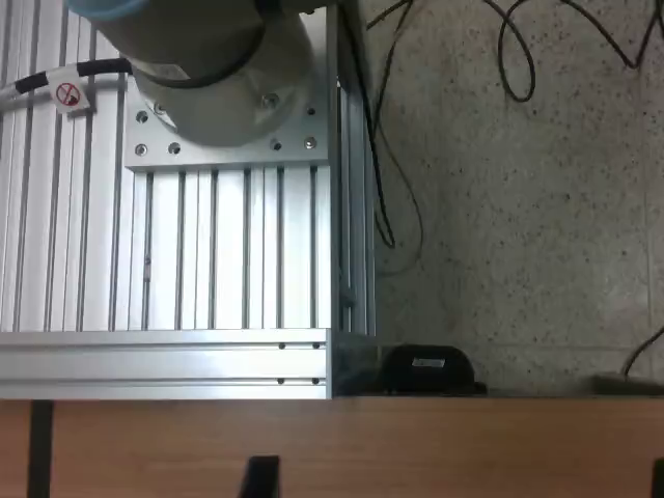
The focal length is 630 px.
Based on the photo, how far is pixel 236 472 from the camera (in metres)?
0.585

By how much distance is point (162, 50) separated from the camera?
0.397 m

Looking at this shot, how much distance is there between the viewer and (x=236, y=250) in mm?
561

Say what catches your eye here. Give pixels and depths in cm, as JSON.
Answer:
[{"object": "black box", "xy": [426, 368], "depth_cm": 87.2}, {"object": "speckled floor", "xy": [519, 208], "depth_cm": 129.0}]

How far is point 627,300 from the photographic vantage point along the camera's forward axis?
4.066 ft

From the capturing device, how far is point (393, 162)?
1337 millimetres

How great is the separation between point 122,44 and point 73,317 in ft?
0.918

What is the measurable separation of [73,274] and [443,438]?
0.364 meters

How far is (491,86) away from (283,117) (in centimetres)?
91.2

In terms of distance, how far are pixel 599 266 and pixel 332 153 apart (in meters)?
0.886

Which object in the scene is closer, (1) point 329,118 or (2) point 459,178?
(1) point 329,118

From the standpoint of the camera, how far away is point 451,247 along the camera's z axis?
4.246ft

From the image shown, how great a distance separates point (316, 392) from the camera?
0.528 metres

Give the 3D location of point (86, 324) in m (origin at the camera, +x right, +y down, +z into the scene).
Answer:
(-0.218, 0.065, 0.570)

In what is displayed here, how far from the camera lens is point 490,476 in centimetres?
55.8

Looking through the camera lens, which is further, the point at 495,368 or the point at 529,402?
the point at 495,368

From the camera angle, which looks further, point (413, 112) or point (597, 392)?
point (413, 112)

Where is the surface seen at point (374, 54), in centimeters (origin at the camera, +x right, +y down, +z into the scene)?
(9.3, -42.7, 138.1)
